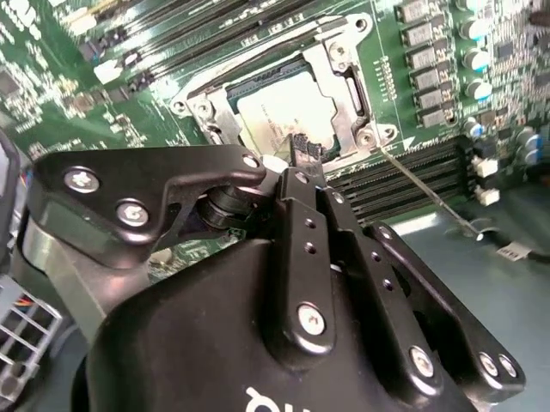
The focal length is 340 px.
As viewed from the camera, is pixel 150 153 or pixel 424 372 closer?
pixel 424 372

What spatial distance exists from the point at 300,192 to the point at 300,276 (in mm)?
47

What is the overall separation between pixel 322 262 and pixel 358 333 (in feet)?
0.06

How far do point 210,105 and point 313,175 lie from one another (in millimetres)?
64

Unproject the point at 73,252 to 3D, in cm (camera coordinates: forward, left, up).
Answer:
(7.0, 4.2, -1.0)

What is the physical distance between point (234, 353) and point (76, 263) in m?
0.04

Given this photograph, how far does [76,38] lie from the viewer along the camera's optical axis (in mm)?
154

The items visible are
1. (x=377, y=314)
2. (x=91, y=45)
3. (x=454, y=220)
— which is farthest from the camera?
(x=454, y=220)

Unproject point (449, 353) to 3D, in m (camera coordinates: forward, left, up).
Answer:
(0.092, -0.048, -0.041)

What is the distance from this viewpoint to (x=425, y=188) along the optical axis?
0.624 ft

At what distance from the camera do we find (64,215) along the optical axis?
0.220 feet

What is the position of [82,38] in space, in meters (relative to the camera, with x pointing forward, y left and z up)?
(0.141, 0.080, 0.070)

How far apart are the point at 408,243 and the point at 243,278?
157mm

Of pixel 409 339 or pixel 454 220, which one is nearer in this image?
pixel 409 339

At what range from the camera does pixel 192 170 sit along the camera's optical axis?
9.7 cm

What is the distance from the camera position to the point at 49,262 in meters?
0.07

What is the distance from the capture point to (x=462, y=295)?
0.17 m

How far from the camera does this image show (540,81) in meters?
0.16

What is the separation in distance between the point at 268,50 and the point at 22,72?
0.12m

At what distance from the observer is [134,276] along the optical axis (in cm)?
7.4

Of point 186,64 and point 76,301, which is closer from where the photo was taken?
point 76,301

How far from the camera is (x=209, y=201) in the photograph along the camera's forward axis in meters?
0.11

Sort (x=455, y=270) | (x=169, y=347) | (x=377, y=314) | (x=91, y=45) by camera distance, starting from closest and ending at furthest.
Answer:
(x=169, y=347)
(x=377, y=314)
(x=91, y=45)
(x=455, y=270)
